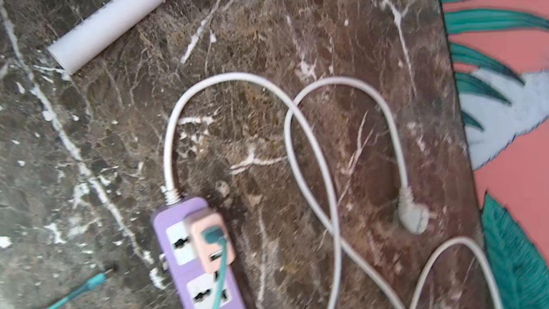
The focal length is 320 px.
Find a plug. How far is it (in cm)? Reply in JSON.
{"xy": [204, 223], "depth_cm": 27.6}
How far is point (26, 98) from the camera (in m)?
0.265
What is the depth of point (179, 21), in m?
0.315
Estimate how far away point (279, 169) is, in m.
0.355
